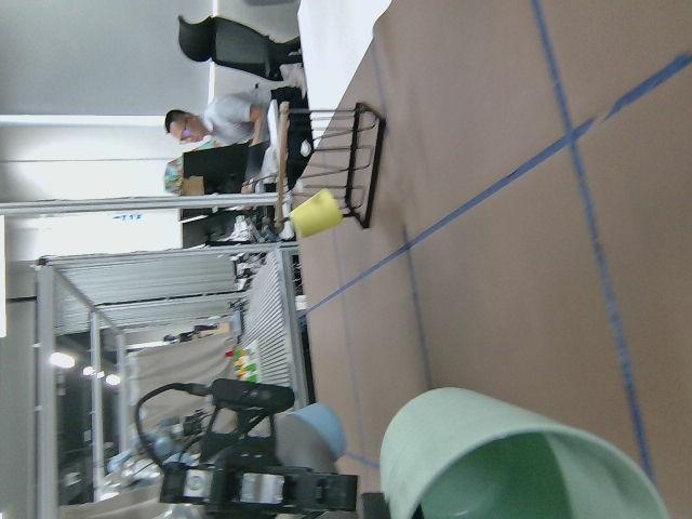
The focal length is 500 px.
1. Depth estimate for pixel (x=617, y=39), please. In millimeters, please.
Approximately 431 mm.
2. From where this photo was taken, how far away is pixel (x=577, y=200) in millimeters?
490 mm, roughly.
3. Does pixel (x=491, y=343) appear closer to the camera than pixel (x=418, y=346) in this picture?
Yes.
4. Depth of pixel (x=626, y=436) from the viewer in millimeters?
That's 456 mm.
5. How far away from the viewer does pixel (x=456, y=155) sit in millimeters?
Approximately 689 mm.
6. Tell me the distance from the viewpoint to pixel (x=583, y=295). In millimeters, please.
Roughly 494 mm.
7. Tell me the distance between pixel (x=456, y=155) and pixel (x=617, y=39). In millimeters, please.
About 275 mm, straight-line.
